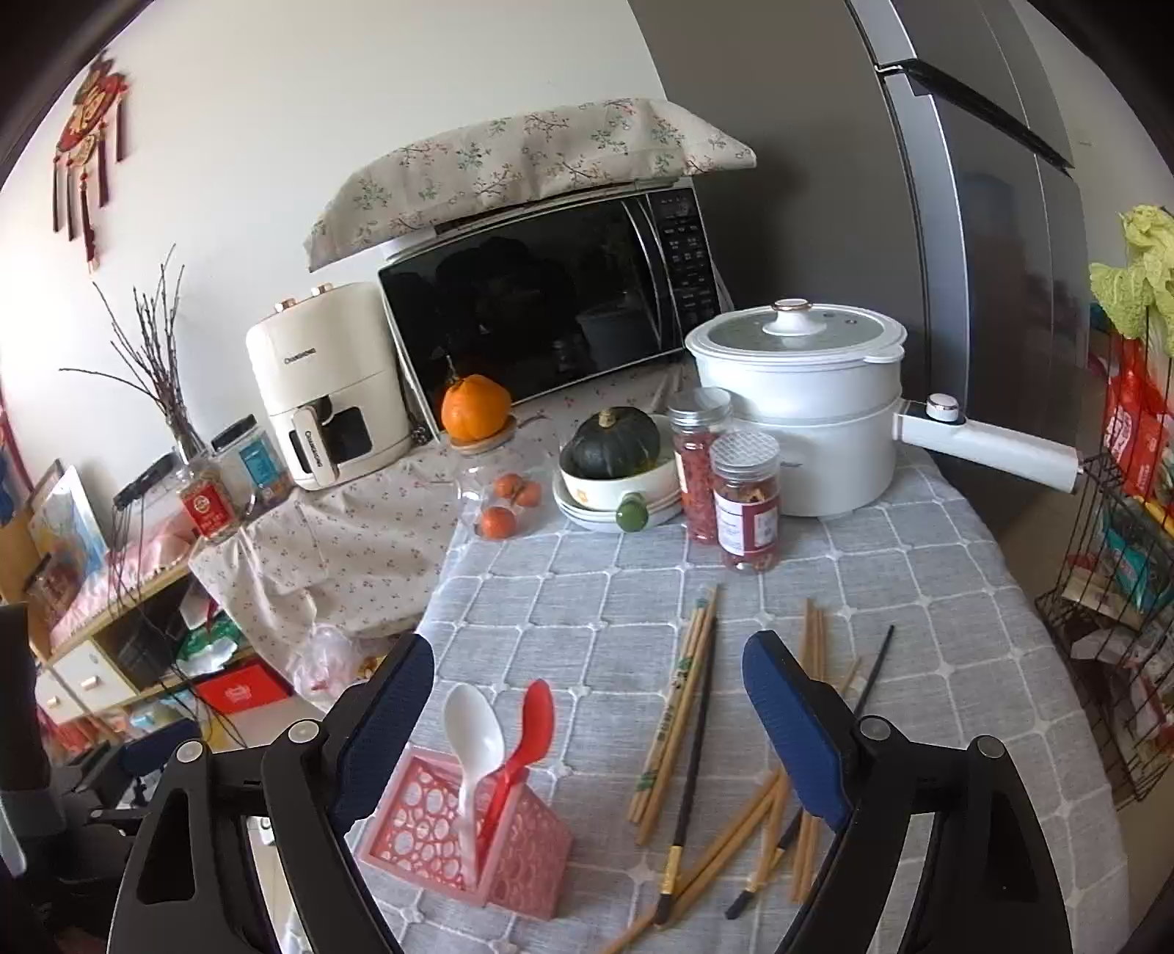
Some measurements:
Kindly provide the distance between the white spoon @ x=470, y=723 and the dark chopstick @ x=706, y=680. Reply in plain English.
They're about 19.2 cm apart.
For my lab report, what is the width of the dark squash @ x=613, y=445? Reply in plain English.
Around 10.0 cm across.
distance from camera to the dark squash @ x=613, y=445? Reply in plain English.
Its depth is about 46.3 cm.
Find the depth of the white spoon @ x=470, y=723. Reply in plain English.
Estimated at 18.4 cm.
